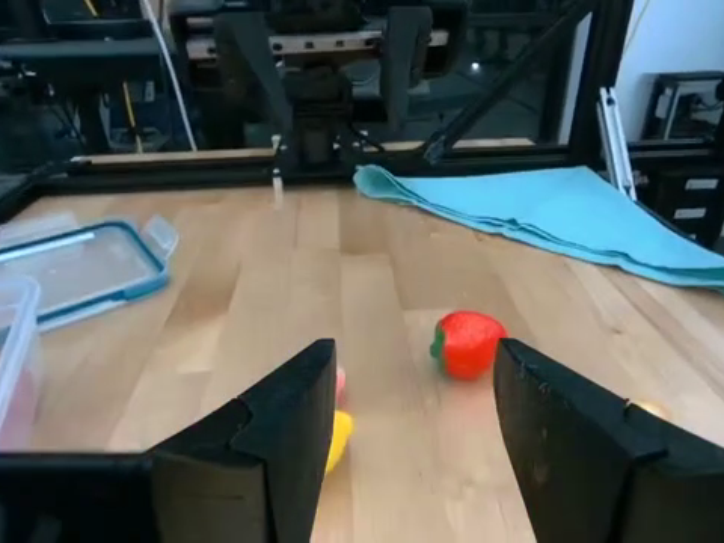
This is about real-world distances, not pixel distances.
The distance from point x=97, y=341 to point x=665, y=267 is 47.7 centimetres.
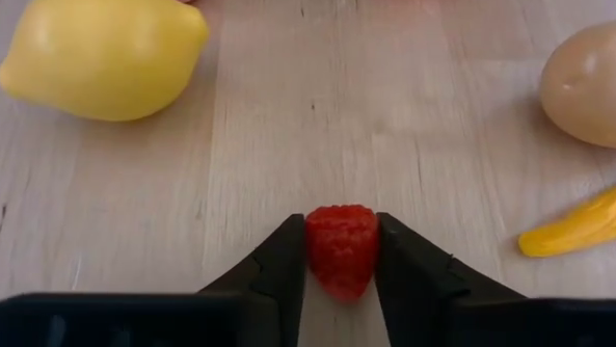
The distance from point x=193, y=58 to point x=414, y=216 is 9.0 centimetres.
